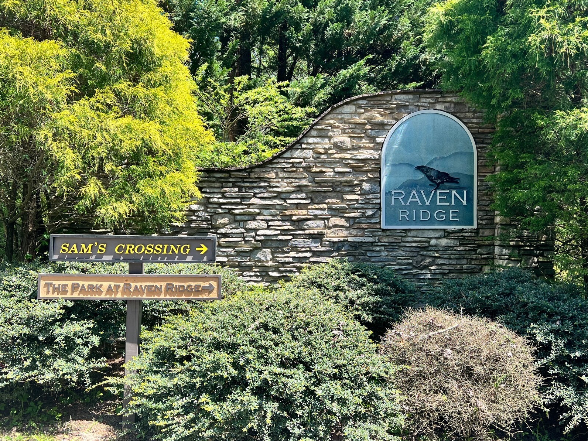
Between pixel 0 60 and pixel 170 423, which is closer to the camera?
pixel 170 423

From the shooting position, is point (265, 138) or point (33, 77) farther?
point (265, 138)

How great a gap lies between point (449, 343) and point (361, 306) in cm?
126

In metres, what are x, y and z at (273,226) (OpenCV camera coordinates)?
(-0.28, 0.08, 5.98)

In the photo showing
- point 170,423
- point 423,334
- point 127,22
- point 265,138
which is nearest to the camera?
point 170,423

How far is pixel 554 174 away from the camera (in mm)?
4481

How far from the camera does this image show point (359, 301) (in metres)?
4.49

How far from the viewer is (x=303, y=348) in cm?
306

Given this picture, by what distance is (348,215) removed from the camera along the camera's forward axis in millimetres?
5942

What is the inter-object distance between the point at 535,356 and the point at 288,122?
6012mm

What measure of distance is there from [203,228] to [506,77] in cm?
422

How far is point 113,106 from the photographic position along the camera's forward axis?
4.57m

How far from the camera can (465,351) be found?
3.27 meters

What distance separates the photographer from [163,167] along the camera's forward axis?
4.80 metres

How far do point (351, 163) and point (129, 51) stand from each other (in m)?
3.04

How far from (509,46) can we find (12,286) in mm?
5413

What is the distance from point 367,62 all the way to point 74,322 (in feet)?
25.8

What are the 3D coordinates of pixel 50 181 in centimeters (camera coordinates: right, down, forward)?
(-248, -41, 451)

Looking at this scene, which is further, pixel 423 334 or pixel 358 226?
pixel 358 226

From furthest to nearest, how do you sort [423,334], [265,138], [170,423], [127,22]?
[265,138] > [127,22] > [423,334] > [170,423]

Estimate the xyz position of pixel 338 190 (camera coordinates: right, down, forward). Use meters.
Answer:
(0.64, -0.43, 5.96)

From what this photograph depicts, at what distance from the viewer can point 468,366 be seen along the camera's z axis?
3.23 meters

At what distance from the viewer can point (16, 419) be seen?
3.70 metres
